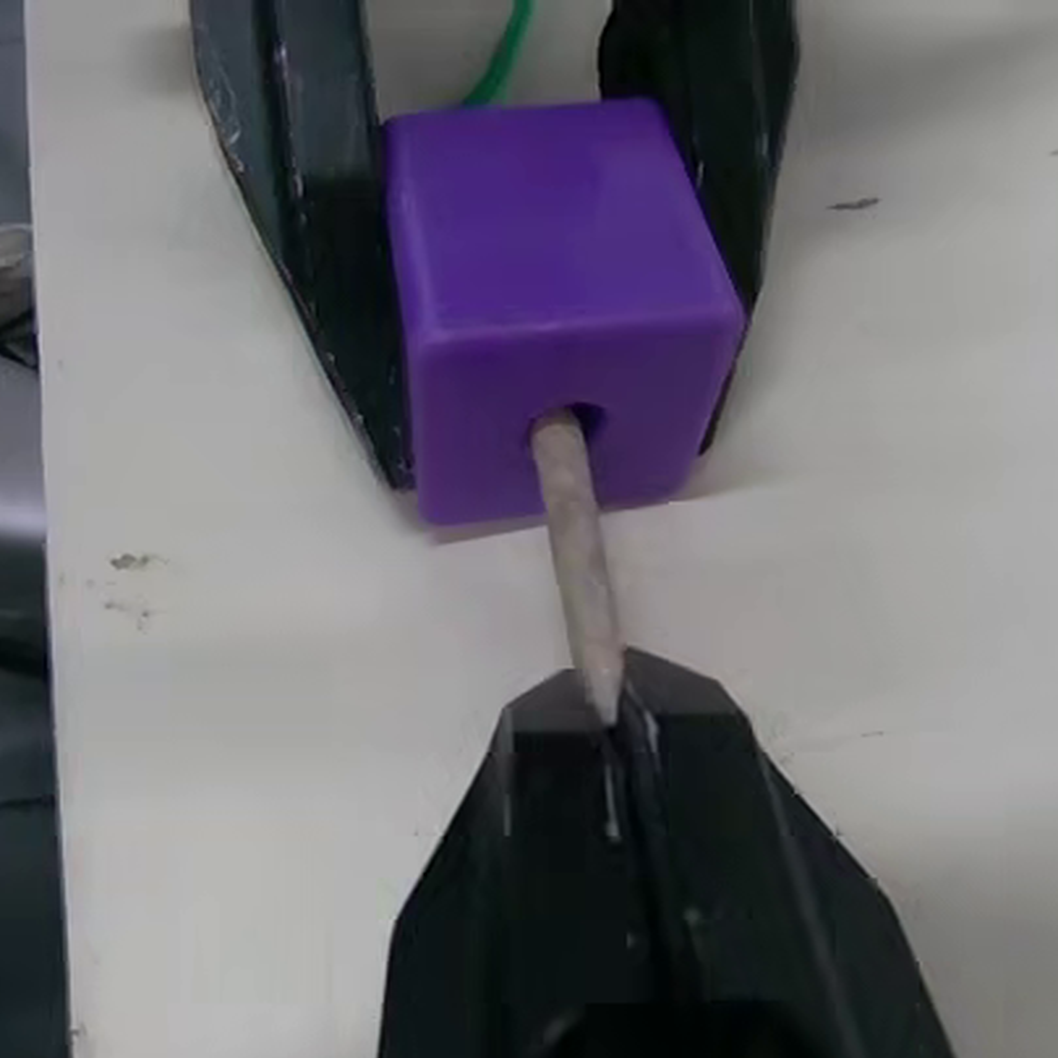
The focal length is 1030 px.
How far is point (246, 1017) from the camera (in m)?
0.093
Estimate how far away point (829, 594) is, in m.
0.108
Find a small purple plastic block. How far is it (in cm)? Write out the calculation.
Position in the image: (562, 275)
Opposite edges: (402, 323), (732, 288)
Size in the image = sqrt((732 - 402)^2 + (323 - 288)^2) = 332 px
Physical size ≈ 3.0 cm
Depth = focal length * physical size / size in the image = 1030 * 3.0 / 332 = 9.3 cm
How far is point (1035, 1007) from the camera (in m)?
0.091
